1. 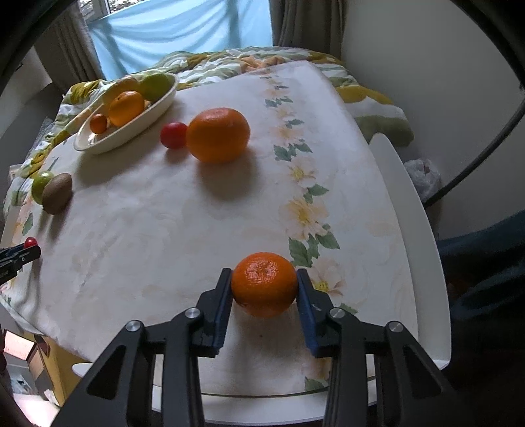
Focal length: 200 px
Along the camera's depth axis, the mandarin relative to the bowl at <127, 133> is closer.
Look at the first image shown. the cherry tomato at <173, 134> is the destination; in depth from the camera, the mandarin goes farther
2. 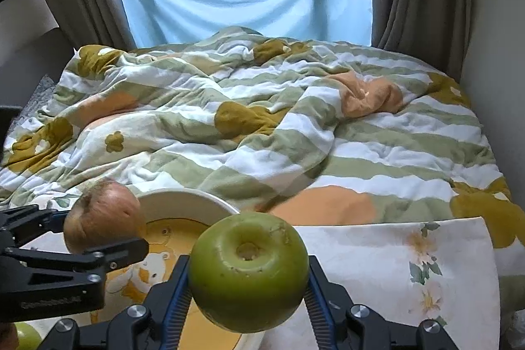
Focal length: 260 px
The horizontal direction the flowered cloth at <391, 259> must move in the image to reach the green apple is left.
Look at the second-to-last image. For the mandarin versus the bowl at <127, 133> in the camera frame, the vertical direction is down.
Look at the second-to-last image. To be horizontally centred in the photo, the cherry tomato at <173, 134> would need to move right.
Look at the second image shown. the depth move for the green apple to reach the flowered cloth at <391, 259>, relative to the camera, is farther
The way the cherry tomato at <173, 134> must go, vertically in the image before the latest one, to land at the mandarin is down.
